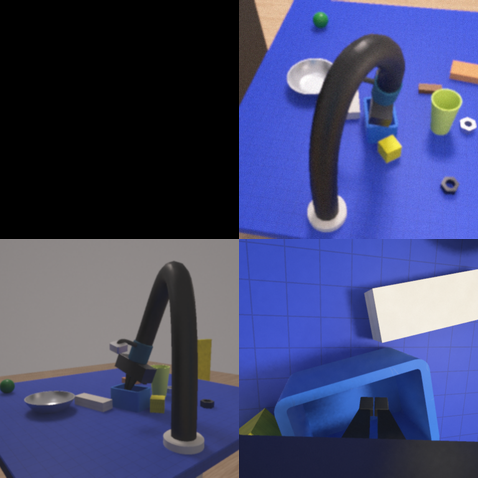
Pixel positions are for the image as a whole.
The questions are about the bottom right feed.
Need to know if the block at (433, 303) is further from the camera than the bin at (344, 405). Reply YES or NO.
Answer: NO
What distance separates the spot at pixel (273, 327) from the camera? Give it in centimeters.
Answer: Roughly 17.9 centimeters from the viewpoint.
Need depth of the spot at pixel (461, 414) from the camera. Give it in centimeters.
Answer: About 24.2 centimeters from the camera.
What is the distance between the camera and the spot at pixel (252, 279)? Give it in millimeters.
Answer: 168 millimeters or so.
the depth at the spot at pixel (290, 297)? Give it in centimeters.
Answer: Roughly 17.7 centimeters from the viewpoint.
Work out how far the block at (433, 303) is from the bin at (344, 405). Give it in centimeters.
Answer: That's roughly 13.2 centimeters.
